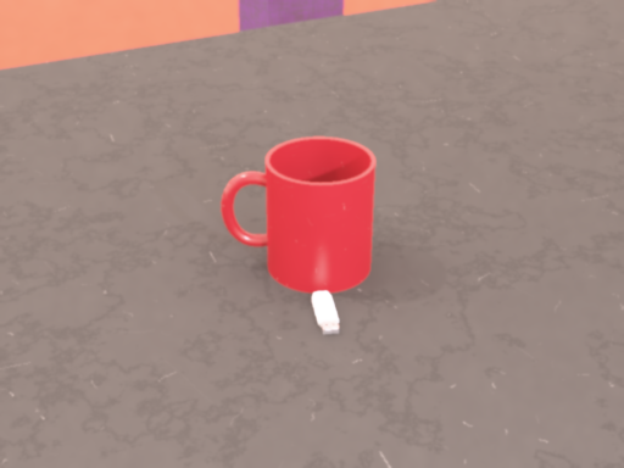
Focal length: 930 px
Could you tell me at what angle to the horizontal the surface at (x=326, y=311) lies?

0°.

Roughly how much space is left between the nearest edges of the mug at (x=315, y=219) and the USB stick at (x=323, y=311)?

0.7 centimetres.

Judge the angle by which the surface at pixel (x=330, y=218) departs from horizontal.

90°.

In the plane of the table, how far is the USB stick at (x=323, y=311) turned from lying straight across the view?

81°.

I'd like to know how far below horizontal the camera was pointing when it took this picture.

30°.

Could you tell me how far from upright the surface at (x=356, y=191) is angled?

0°.

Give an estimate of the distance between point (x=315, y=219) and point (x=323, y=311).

7.0 centimetres.

